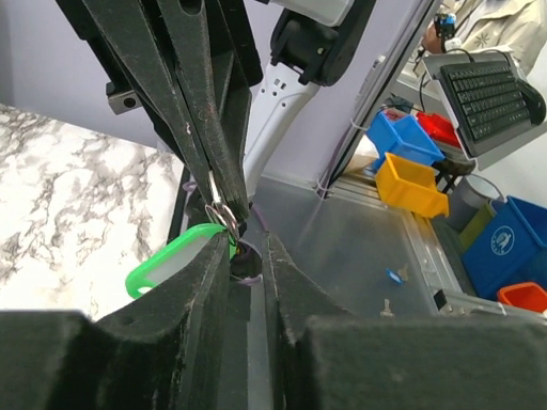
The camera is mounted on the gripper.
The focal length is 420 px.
Work out how far the point at (436, 126) is from the camera's viewpoint.
143.8 centimeters.

Work out how far the point at (122, 145) is from the camera's viewpoint.
82.0 centimeters.

Work out how far the point at (512, 141) is from the camera's viewpoint.
73.1 centimeters.

Work out how far the point at (141, 154) is from the camera's viewpoint.
82.2 centimeters.

Work out how far the point at (502, 207) is from the camera's viewpoint.
228.9 centimeters.

Work out how far the point at (375, 52) is from the camera's viewpoint.
77.8 centimeters.

